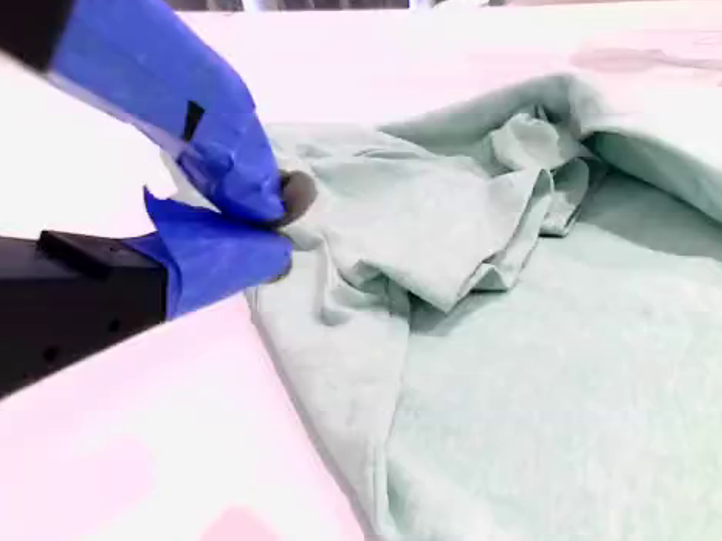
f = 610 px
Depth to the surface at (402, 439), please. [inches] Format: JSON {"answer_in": 6.9}
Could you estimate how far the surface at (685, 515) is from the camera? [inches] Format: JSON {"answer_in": 5.8}
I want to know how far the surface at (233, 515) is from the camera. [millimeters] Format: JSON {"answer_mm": 160}
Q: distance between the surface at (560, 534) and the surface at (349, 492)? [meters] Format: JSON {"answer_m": 0.052}
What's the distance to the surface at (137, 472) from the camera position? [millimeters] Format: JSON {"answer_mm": 175}
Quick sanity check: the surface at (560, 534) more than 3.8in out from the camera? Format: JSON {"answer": true}
